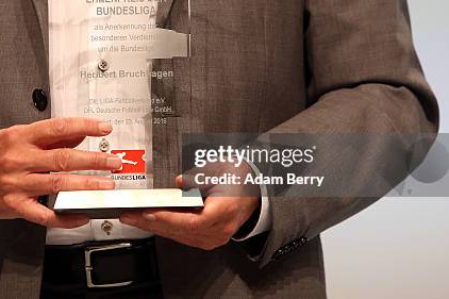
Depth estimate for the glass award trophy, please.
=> 1.53 m
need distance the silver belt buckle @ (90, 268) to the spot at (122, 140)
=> 0.18 m
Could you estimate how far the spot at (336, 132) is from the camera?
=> 1.60 m
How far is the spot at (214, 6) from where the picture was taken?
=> 1.66 m
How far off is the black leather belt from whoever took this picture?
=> 1.64 m
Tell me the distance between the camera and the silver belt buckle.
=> 1.64 m
